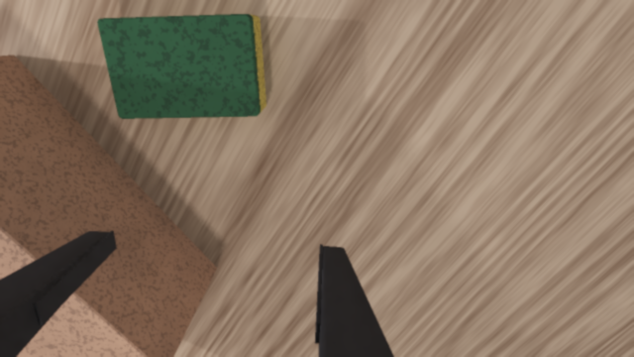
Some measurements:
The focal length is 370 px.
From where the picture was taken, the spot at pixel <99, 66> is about 0.244 metres away.
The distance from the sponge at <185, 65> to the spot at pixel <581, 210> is 0.284 metres.
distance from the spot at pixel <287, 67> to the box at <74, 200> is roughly 0.151 metres
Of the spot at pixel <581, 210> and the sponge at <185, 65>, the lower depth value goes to the sponge at <185, 65>.
